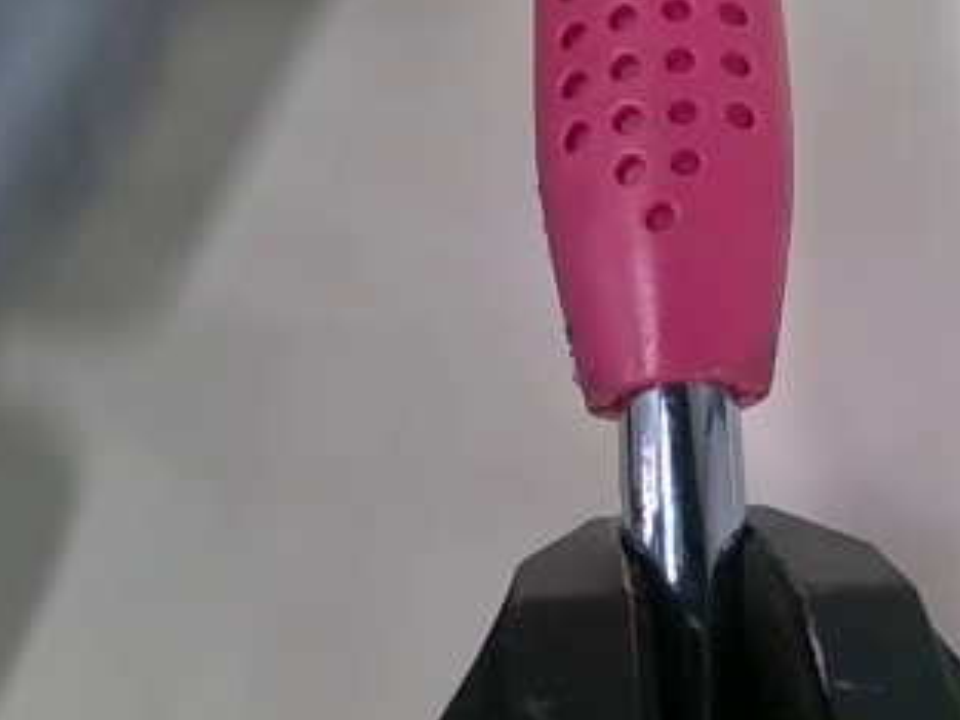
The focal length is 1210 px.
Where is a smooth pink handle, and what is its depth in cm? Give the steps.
Pixel: (666, 100)
Edge pixels: (536, 64), (783, 64)
Apparent size = 783 - 536 = 247 px
Actual size ≈ 2.2 cm
Distance = focal length × actual size / apparent size = 1210 × 2.2 / 247 = 10.8 cm
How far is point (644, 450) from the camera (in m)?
0.095
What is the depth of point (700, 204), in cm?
9.8
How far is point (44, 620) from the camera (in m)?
0.133
